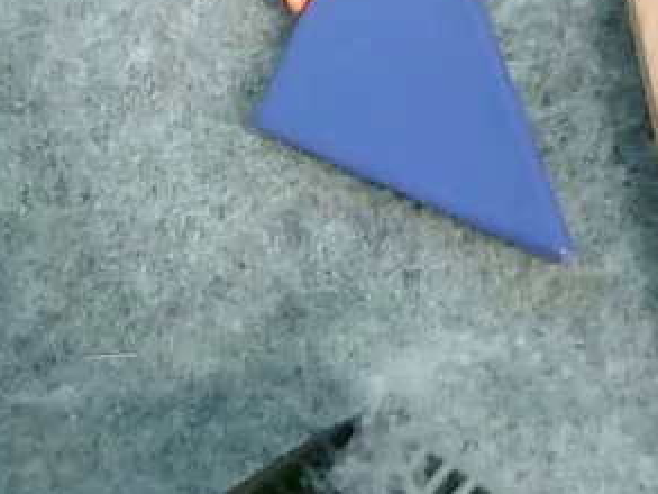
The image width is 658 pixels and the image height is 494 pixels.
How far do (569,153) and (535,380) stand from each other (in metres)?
0.032

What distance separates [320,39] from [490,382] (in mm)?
52

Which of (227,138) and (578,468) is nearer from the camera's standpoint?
(578,468)

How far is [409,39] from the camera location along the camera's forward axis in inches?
5.36

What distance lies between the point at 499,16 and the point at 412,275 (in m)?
0.039

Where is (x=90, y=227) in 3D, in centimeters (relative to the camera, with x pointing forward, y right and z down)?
(15.7, -3.6, -0.3)

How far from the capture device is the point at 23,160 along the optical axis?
163mm

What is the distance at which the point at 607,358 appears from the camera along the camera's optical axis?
0.133 metres

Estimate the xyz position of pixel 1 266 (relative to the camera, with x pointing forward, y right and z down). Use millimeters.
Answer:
(161, -50, 3)

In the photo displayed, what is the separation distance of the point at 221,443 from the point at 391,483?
3.7cm

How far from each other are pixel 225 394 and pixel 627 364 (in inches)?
2.24

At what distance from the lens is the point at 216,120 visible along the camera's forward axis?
155mm

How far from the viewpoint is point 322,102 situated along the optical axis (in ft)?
0.454

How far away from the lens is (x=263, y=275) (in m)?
0.149

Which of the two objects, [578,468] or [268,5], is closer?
[578,468]

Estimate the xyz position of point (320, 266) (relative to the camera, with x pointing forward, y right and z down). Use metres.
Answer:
(0.146, -0.001, 0.003)

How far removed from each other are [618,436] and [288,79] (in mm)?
66

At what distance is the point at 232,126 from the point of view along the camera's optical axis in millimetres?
154

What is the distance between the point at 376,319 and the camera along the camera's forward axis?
14.3 centimetres

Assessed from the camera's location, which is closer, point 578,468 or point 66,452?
point 578,468

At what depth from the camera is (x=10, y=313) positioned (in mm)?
159
